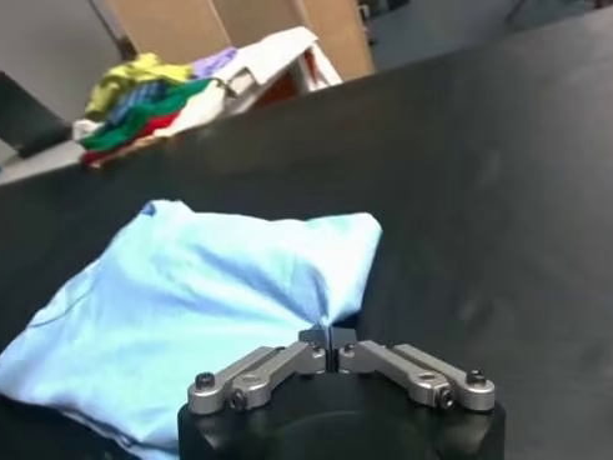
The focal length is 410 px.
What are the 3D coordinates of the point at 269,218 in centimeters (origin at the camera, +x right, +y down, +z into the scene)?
(-3.4, -1.1, 37.6)

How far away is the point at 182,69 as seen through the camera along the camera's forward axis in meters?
0.888

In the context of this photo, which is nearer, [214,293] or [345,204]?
[214,293]

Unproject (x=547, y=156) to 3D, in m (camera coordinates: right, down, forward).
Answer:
(0.164, -0.050, 0.278)

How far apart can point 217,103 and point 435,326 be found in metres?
0.774

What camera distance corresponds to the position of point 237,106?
0.915 meters

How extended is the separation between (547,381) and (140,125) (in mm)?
801

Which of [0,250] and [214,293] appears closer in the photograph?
[214,293]

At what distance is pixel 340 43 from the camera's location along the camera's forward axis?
2501 mm

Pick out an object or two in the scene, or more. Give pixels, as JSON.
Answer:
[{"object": "shirt", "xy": [180, 313]}]

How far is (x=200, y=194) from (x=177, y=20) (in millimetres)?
2135

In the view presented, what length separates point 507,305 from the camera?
0.671 ft

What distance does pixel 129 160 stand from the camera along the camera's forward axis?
2.546 ft

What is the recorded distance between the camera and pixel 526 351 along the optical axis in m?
0.182

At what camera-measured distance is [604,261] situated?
0.199 m

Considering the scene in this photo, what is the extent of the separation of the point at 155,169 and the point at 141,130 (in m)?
0.192

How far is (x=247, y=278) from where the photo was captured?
0.259 meters

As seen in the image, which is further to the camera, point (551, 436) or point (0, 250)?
point (0, 250)
